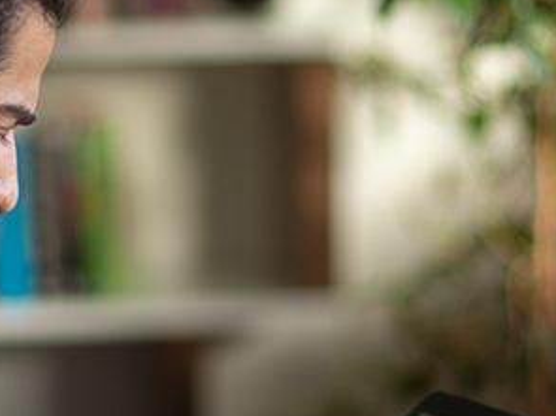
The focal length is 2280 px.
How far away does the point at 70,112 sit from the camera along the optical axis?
121 inches

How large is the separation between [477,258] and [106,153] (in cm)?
50

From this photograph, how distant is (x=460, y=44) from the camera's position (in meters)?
2.85

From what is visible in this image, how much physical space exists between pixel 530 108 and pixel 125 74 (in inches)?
30.2

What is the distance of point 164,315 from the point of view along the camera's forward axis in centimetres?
293

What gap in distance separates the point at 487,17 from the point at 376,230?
753 mm

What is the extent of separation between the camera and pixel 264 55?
280cm

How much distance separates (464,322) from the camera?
2880mm

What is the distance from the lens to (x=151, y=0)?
115 inches

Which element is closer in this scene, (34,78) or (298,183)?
(34,78)

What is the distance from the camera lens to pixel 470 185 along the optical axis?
120 inches

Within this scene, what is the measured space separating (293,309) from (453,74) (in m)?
0.39

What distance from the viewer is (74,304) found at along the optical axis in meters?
2.93

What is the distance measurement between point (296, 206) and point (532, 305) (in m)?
0.51

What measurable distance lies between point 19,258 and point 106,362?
0.98 feet

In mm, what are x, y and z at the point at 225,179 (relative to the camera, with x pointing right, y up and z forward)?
(-72, 39, 3118)

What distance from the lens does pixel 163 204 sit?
10.2 feet

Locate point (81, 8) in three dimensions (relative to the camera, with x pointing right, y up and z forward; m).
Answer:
(-0.25, 0.25, 2.88)

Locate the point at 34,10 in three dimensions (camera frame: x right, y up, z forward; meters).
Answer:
(-0.14, 0.12, 1.35)

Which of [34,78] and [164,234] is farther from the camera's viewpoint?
[164,234]
